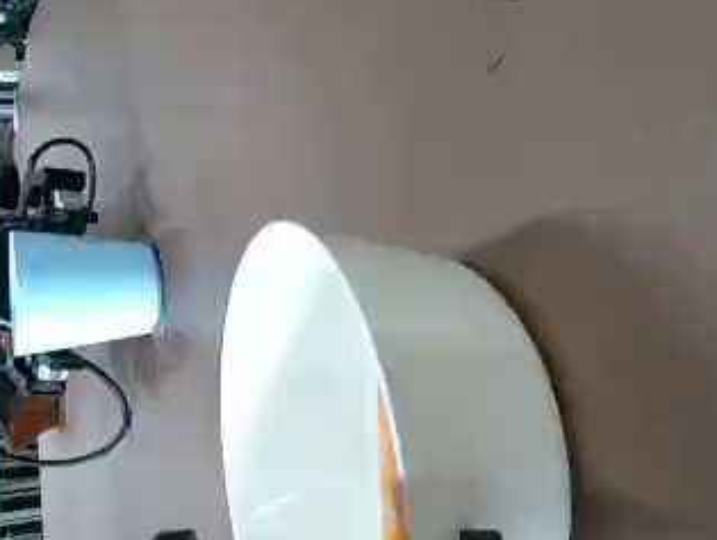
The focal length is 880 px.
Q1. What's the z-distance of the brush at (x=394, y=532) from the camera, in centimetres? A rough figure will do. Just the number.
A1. 16

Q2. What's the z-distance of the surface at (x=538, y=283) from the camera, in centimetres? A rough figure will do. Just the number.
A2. 20

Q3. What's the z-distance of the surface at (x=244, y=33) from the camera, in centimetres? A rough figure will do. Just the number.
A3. 38

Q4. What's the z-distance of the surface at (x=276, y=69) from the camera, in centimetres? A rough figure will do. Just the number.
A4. 34

